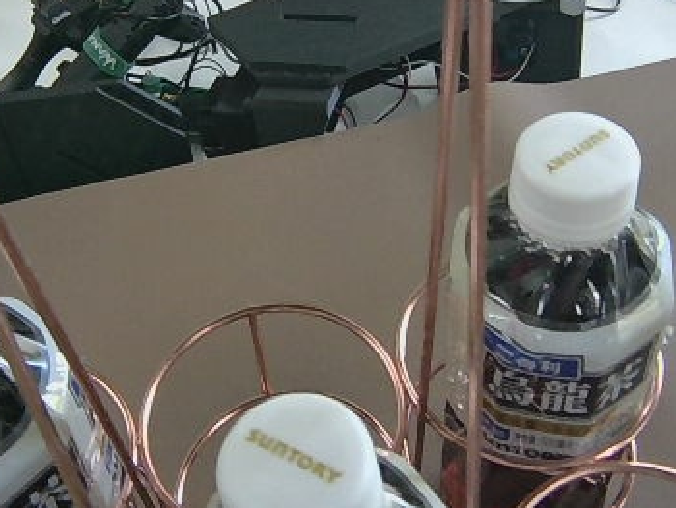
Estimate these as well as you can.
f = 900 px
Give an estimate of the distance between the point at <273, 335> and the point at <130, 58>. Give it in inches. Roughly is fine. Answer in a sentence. Taking depth into account, the point at <273, 335> and the point at <130, 58> are 12 in apart.
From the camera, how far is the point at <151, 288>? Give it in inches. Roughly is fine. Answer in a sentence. Relative to the camera, the point at <151, 288> sits at a depth of 19 in.
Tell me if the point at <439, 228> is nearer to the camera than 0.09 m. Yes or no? no
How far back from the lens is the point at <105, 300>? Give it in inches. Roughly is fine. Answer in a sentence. Looking through the camera, the point at <105, 300> is about 19 in away.
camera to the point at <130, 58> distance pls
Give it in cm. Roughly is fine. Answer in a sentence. The depth of the point at <130, 58> is 66 cm.
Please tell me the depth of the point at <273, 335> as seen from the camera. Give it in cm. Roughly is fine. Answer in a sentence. The estimated depth of the point at <273, 335> from the camera is 45 cm.
